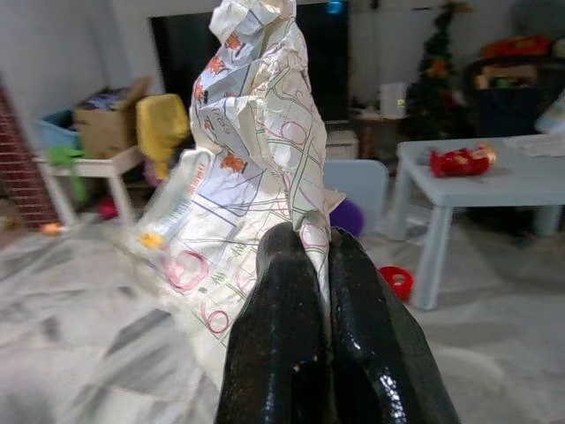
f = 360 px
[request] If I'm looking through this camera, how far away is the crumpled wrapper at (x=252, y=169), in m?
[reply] 0.133 meters
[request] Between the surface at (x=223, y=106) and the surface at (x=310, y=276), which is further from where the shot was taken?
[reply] the surface at (x=223, y=106)
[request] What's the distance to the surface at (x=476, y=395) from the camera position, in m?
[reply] 0.954 meters
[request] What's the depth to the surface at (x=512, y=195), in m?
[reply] 1.013 meters
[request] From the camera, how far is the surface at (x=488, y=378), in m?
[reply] 0.991 meters
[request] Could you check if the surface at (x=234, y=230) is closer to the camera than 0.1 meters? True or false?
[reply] false
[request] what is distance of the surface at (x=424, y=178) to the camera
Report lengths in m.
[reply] 1.139 meters
